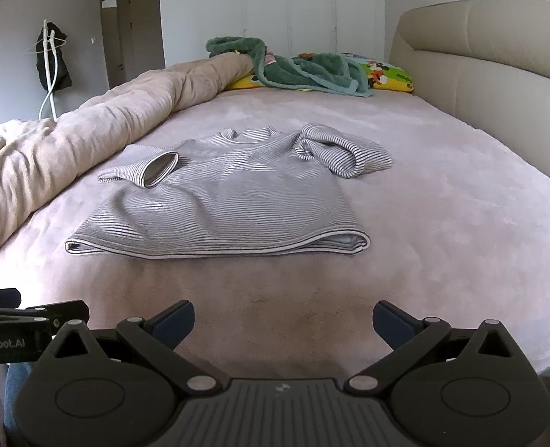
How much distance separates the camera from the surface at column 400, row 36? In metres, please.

1.310

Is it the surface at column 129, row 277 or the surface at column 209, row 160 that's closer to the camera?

surface at column 129, row 277

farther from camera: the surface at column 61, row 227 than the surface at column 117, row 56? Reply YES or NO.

NO

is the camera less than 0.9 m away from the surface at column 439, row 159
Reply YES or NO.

YES

